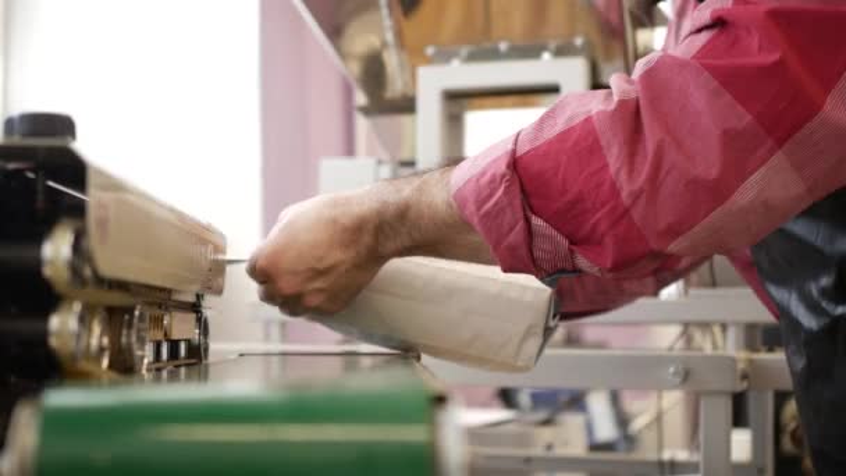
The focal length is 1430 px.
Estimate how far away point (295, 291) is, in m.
1.127
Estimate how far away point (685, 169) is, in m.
1.021
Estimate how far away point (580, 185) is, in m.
1.051
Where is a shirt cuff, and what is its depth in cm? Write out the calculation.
Location: (496, 205)
Edges: (479, 155), (518, 272)
Span in pixels = √((518 − 479)² + (272 − 155)²) = 123 px
Actual span ≈ 9.2 cm
Distance = focal length × actual span / span in pixels = 1430 × 9.2 / 123 = 107.0 cm
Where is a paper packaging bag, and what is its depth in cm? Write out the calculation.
Location: (452, 313)
Edges: (313, 319), (555, 322)
Span in pixels = √((555 − 313)² + (322 − 319)²) = 242 px
Actual span ≈ 20.2 cm
Distance = focal length × actual span / span in pixels = 1430 × 20.2 / 242 = 119.4 cm
